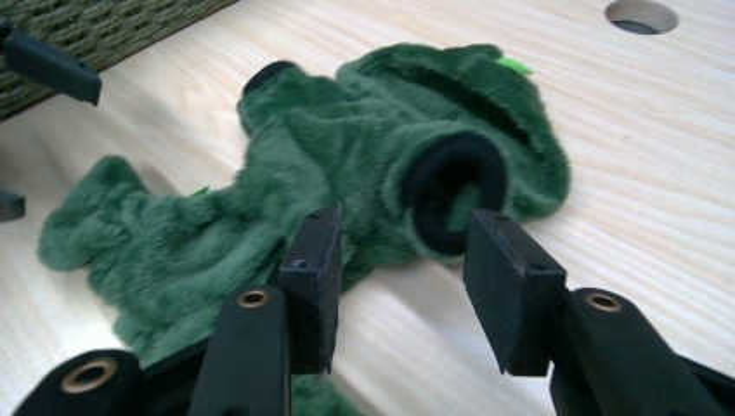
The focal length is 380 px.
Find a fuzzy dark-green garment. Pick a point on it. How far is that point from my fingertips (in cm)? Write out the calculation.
Where the fingertips would meet: pixel (396, 229), depth: about 11.2 cm
Fuzzy dark-green garment: pixel (411, 141), depth: about 15.3 cm
Forward = object depth - fingertip depth = 15.3 - 11.2 = 4.1 cm
Right of the fingertips: about 0.9 cm
Down from the fingertips: about -3.4 cm
Straight-line distance = sqrt(forward^2 + right^2 + down^2) = sqrt(4.1^2 + 0.9^2 + (-3.4)^2) = 5.4 cm
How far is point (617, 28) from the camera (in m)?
0.28
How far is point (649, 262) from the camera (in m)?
0.18
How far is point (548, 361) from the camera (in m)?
0.07
